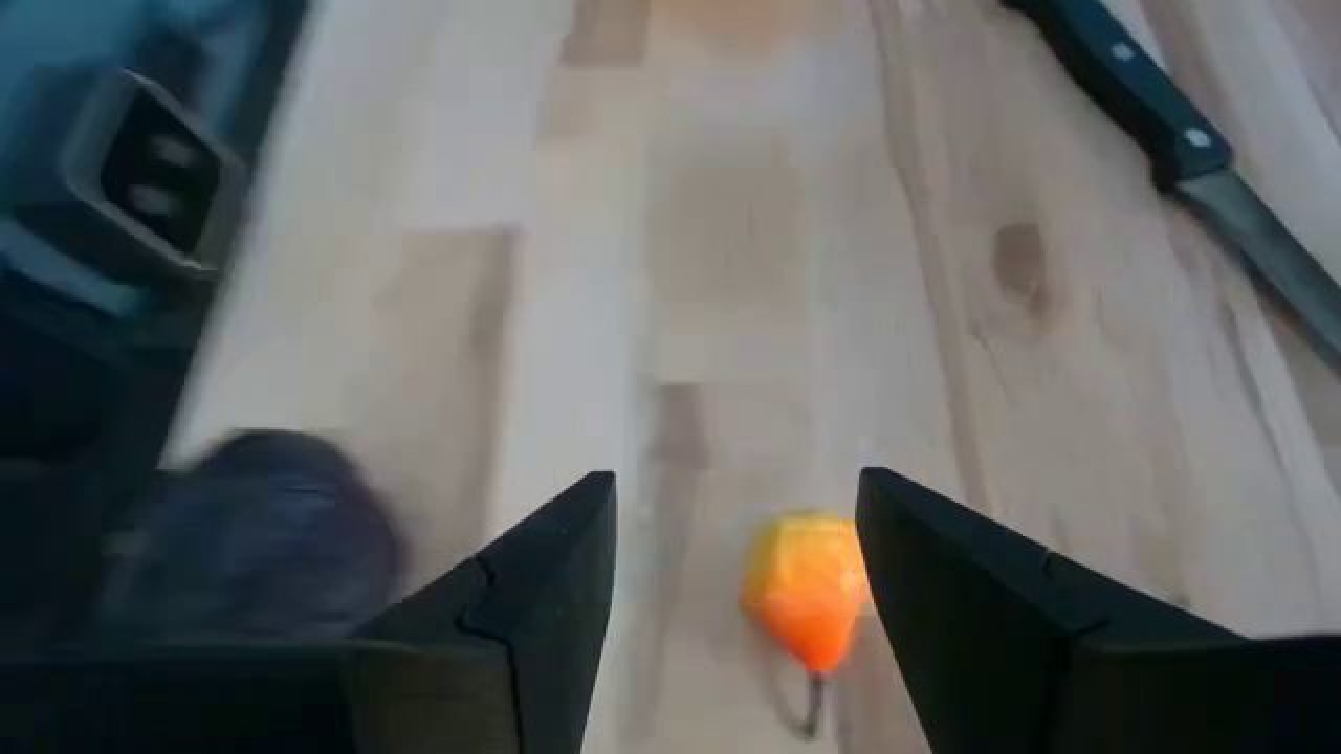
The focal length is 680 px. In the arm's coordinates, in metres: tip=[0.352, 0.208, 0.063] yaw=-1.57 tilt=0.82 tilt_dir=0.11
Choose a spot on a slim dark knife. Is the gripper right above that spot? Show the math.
Slim dark knife: pixel (1115, 72)
Where the gripper would land: (755, 554)
Gap right in the image: about 0.124 m
Gap up in the image: about 0.156 m
Image right, in the arm's axes = (cos(yaw), sin(yaw)) = (cos(-1.57), sin(-1.57)) = (0.001, -1.000)
Image up, in the arm's axes = (-sin(yaw), cos(yaw)) = (1.000, 0.001)
Move = gap right * image right + gap up * image up = 0.124 * (0.001, -1.000) + 0.156 * (1.000, 0.001) = (0.156, -0.124) m
Goal = tip + move = (0.352, 0.208) + (0.156, -0.124) = (0.508, 0.084) m
Distance to move = sqrt(0.156^2 + (-0.124)^2) = 0.199 m
Lined up (within 0.02 m)? 0.199 >= 0.02, so no
